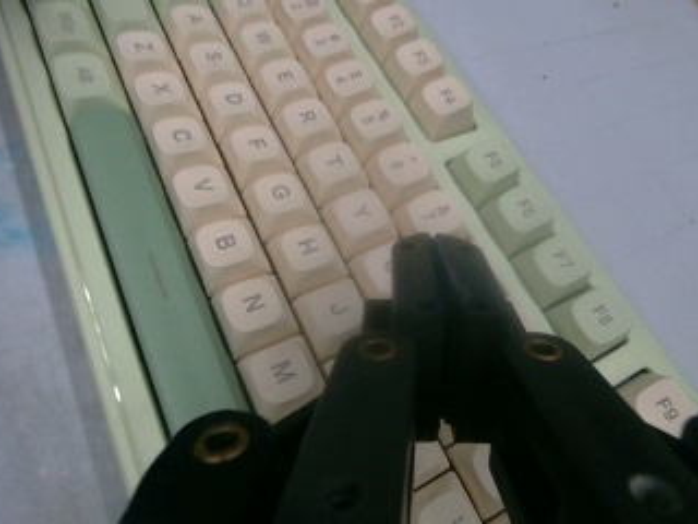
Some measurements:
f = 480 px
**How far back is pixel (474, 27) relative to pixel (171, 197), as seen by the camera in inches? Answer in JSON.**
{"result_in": 4}

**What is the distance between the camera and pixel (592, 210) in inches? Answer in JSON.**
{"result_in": 8}

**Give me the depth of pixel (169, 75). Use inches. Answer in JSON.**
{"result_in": 6}

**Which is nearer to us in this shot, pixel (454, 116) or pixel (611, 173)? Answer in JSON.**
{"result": "pixel (454, 116)"}

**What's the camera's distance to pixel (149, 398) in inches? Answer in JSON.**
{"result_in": 5}

